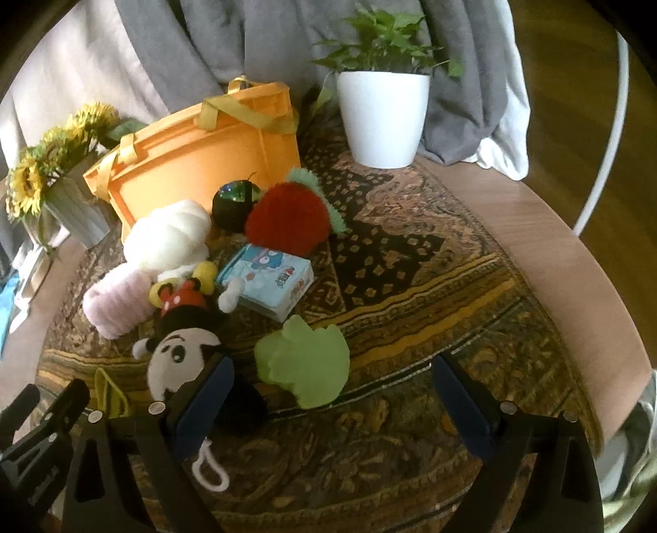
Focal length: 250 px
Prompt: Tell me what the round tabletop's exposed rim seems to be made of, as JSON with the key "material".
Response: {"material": "wood"}

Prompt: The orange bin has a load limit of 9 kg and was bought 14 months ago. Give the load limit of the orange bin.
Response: 9 kg

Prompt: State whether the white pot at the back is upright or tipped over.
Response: Upright

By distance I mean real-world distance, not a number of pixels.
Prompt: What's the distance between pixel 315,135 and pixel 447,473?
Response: around 52 cm

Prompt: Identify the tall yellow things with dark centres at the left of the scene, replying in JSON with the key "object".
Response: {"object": "sunflowers"}

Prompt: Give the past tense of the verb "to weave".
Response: Wove

